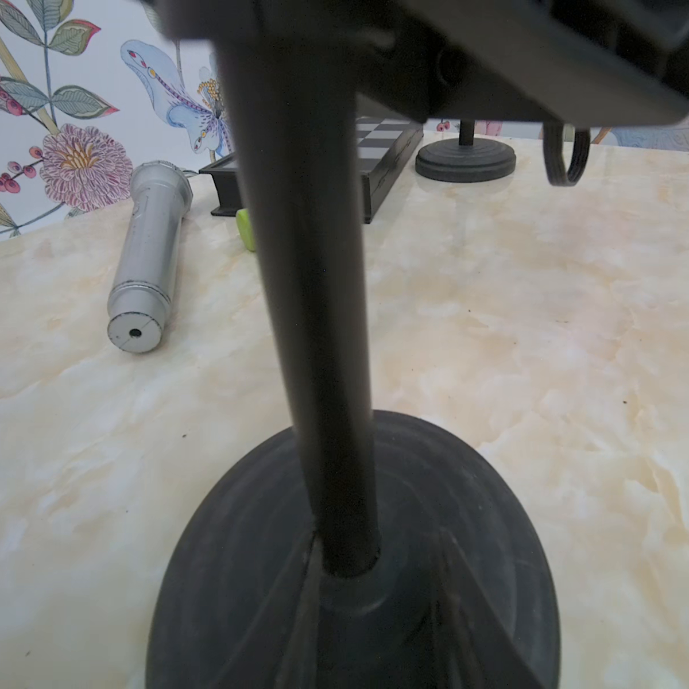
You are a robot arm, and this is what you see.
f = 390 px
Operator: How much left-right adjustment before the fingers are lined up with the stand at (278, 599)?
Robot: That's 0.7 in left.
